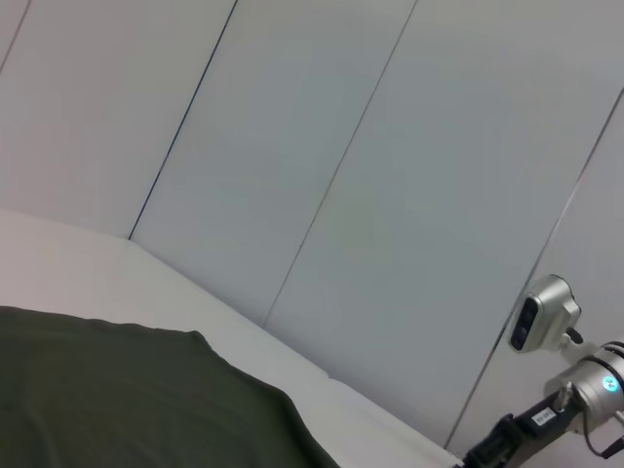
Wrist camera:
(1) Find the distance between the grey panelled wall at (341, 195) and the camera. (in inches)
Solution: Depth: 42.9 in.
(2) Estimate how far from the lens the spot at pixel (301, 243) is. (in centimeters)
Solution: 111.2 cm from the camera.
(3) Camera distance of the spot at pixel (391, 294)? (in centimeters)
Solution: Roughly 100.8 cm.
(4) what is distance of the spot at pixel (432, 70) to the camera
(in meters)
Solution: Close to 1.045 m.
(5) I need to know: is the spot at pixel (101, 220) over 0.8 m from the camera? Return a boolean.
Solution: true
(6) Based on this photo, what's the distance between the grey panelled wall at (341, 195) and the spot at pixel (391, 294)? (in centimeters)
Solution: It's about 20.8 cm.
